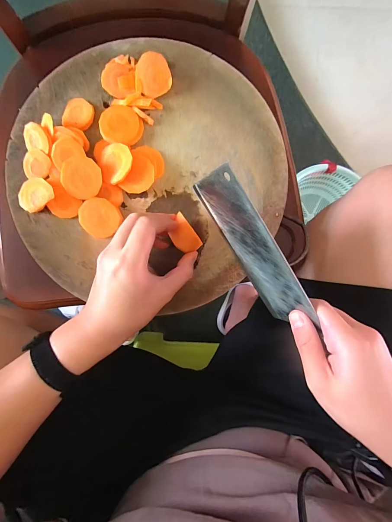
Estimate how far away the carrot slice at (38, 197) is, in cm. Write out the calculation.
Endpoints: (47, 182), (21, 208)
Real span ~ 4.3 cm
Span in pixels = sqrt((47 - 21)**2 + (208 - 182)**2) = 37 px
Focal length ~ 270 px
Distance = focal length * real span / span in pixels = 270 * 4.3 / 37 = 31.4 cm
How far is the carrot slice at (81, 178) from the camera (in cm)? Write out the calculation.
Endpoints: (84, 156), (84, 200)
Real span ~ 5.2 cm
Span in pixels = 200 - 156 = 44 px
Distance = focal length * real span / span in pixels = 270 * 5.2 / 44 = 31.9 cm
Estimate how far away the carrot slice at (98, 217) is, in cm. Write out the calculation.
Endpoints: (82, 204), (116, 231)
Real span ~ 5.3 cm
Span in pixels = sqrt((116 - 82)**2 + (231 - 204)**2) = 43 px
Distance = focal length * real span / span in pixels = 270 * 5.3 / 43 = 33.3 cm
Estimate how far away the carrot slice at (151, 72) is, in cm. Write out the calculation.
Endpoints: (152, 51), (152, 99)
Real span ~ 5.7 cm
Span in pixels = 99 - 51 = 48 px
Distance = focal length * real span / span in pixels = 270 * 5.7 / 48 = 32.1 cm
